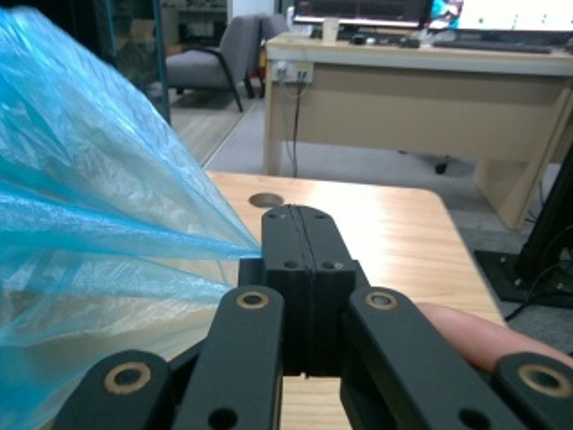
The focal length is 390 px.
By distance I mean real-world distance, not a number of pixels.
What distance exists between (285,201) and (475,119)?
1.43 meters

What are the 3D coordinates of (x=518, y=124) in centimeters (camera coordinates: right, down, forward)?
(96.4, -37.8, 167.8)

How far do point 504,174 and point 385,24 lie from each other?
95.1cm

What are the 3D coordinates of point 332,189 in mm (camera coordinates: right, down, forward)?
(68, -39, 596)

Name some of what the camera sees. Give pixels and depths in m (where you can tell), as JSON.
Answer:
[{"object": "blue bag", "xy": [27, 223]}, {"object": "light wooden desk", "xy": [430, 88], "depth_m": 1.624}]

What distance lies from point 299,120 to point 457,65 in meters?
0.65

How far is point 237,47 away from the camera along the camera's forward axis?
10.959 ft

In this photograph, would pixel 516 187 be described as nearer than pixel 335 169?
Yes

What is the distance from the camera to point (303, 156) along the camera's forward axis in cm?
260.1

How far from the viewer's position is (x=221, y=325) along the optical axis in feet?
0.22

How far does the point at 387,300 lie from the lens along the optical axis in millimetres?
79

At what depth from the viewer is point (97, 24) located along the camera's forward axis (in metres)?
1.37

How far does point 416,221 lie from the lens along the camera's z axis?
20.66 inches

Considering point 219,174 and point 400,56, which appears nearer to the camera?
point 219,174

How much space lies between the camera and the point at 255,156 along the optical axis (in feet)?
8.32

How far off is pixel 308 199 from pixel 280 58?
121.9 centimetres

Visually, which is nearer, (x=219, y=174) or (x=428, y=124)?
(x=219, y=174)

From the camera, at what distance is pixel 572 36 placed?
173.2 centimetres
